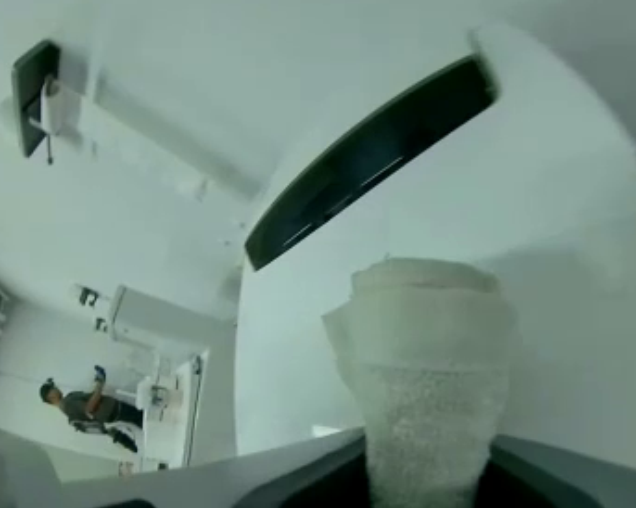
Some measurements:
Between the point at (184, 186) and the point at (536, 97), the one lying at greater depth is the point at (184, 186).
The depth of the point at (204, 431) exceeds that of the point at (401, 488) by 736mm.
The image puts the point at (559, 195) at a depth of 90mm.
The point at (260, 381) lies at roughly 262mm from the camera.
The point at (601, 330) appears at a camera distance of 64mm.
